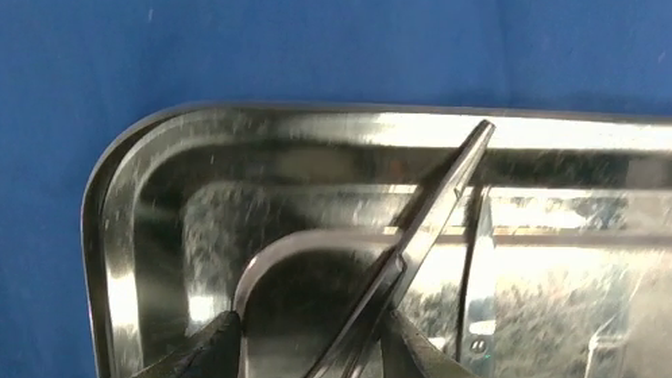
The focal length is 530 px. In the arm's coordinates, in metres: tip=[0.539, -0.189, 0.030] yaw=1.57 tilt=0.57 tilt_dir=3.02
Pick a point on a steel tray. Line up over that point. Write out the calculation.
Steel tray: at (582, 280)
Going straight down, the gripper lands at: (311, 309)
Gap right in the picture ≈ 0.082 m
Gap up in the picture ≈ 0.007 m
Picture right, in the arm's axes = (cos(yaw), sin(yaw)) = (cos(1.57), sin(1.57)) = (0.001, 1.000)
Picture up, in the arm's axes = (-sin(yaw), cos(yaw)) = (-1.000, 0.001)
Move = gap right * picture right + gap up * picture up = 0.082 * (0.001, 1.000) + 0.007 * (-1.000, 0.001) = (-0.007, 0.082) m
Goal = tip + move = (0.539, -0.189) + (-0.007, 0.082) = (0.532, -0.107) m
Length of the move = sqrt((-0.007)^2 + 0.082^2) = 0.082 m
Lined up already (within 0.02 m)? 0.082 >= 0.02, so no
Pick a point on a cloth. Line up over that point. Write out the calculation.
Cloth: at (60, 22)
Going straight down, the gripper lands at: (311, 309)
Gap right in the picture ≈ -0.059 m
Gap up in the picture ≈ 0.078 m
Picture right, in the arm's axes = (cos(yaw), sin(yaw)) = (cos(1.57), sin(1.57)) = (0.001, 1.000)
Picture up, in the arm's axes = (-sin(yaw), cos(yaw)) = (-1.000, 0.001)
Move = gap right * picture right + gap up * picture up = -0.059 * (0.001, 1.000) + 0.078 * (-1.000, 0.001) = (-0.078, -0.059) m
Goal = tip + move = (0.539, -0.189) + (-0.078, -0.059) = (0.461, -0.248) m
Length of the move = sqrt((-0.078)^2 + (-0.059)^2) = 0.098 m
Lined up already (within 0.02 m)? 0.098 >= 0.02, so no
